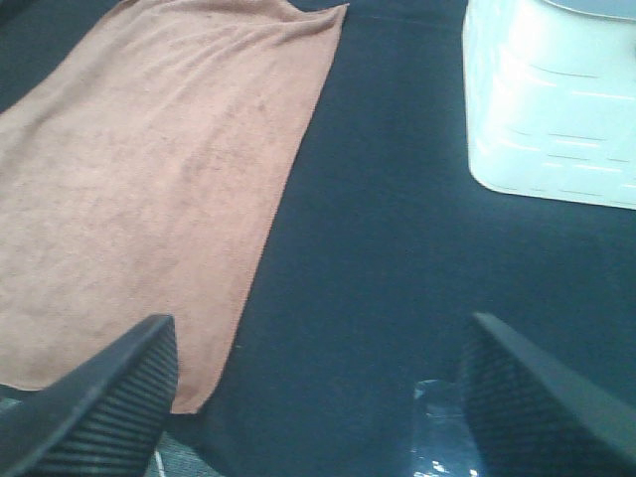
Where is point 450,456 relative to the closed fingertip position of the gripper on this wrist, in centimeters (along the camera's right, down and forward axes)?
(8.6, 12.2, 20.6)

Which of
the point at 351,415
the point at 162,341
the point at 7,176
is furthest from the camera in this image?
the point at 7,176

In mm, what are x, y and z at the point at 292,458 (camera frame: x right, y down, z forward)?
(-17, 155, 327)

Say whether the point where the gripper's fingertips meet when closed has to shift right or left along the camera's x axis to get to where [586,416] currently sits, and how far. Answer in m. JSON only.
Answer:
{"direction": "right", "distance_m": 0.041}

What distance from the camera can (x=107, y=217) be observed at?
17.66 inches

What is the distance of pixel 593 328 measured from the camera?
0.381 meters

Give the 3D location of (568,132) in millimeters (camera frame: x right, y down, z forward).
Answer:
(197, -70, 394)

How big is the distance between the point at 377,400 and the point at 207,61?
438 millimetres

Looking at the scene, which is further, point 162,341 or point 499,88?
point 499,88

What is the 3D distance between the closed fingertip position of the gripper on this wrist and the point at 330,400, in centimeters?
24.7

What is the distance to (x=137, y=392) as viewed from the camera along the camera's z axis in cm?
9.6

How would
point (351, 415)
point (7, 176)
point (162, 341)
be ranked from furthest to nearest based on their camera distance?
point (7, 176), point (351, 415), point (162, 341)

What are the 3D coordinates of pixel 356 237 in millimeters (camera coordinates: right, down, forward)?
(33, 14, 436)

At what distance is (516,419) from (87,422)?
75mm

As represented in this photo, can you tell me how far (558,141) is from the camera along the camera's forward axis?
40.5cm

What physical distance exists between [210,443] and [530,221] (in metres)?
0.320

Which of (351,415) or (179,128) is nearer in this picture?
(351,415)

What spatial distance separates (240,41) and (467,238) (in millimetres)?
380

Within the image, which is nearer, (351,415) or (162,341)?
(162,341)

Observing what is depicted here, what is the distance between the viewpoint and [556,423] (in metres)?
0.081

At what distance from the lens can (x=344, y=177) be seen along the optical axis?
0.480 metres

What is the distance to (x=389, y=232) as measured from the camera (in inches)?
17.28

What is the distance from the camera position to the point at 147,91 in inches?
22.09

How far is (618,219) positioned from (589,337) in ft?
0.423

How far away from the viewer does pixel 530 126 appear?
402 mm

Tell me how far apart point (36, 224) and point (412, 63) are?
437 millimetres

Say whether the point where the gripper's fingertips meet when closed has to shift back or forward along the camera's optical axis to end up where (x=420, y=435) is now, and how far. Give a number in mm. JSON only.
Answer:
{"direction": "forward", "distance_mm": 214}
